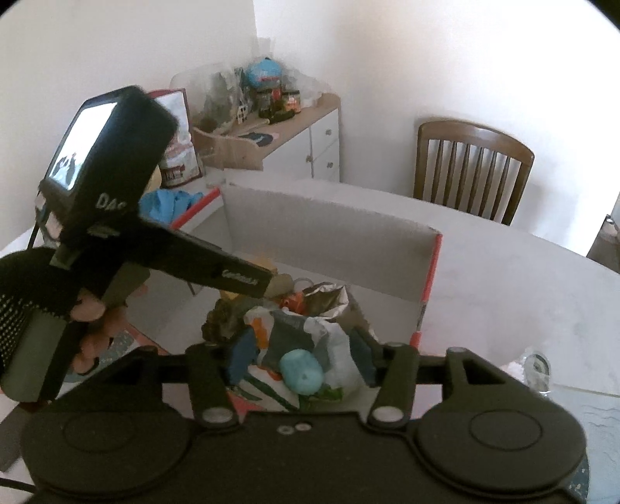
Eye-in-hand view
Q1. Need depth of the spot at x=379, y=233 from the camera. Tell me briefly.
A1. Maybe 291 millimeters.

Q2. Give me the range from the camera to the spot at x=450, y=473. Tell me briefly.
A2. Around 36 millimeters.

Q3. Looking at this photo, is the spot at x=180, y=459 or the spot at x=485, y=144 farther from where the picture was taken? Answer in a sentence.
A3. That's the spot at x=485, y=144.

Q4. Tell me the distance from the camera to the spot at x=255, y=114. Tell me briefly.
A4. Roughly 905 millimeters.

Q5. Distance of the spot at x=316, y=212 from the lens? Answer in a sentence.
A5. I'd estimate 315 millimeters.

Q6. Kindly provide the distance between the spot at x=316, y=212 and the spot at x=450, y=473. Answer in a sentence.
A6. The distance is about 295 millimeters.

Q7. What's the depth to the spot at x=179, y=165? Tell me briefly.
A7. About 574 millimeters from the camera.

